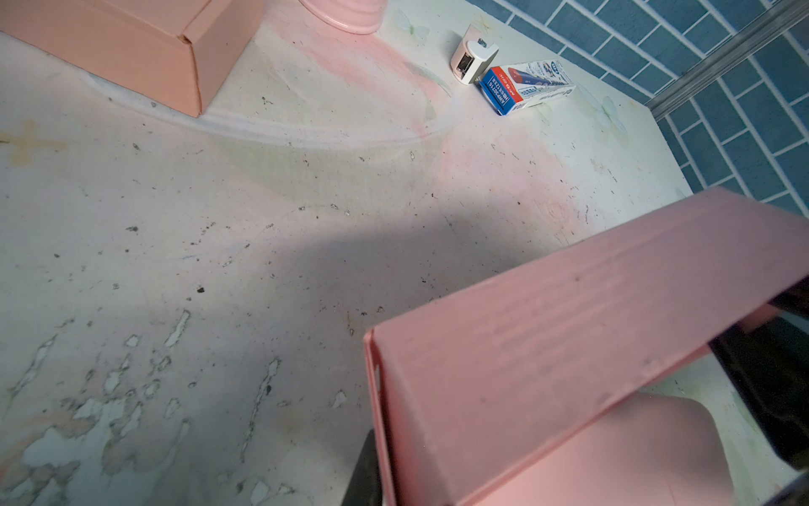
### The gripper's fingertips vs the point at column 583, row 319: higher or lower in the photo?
lower

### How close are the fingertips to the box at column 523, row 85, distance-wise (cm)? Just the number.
39.7

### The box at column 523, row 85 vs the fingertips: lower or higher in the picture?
higher

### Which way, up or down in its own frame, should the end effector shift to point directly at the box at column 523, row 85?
up

